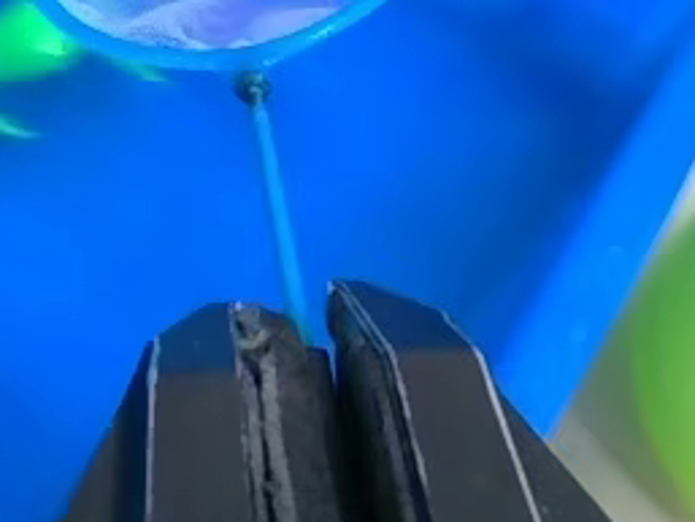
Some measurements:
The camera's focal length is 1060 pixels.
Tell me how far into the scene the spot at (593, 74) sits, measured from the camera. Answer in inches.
about 9.7in
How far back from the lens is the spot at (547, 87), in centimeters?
about 24.9cm
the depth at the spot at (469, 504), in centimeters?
about 6.3cm
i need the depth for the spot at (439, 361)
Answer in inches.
about 2.9in
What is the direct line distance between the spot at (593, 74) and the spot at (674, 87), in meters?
about 0.057m
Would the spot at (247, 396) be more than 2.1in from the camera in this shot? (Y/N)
Y
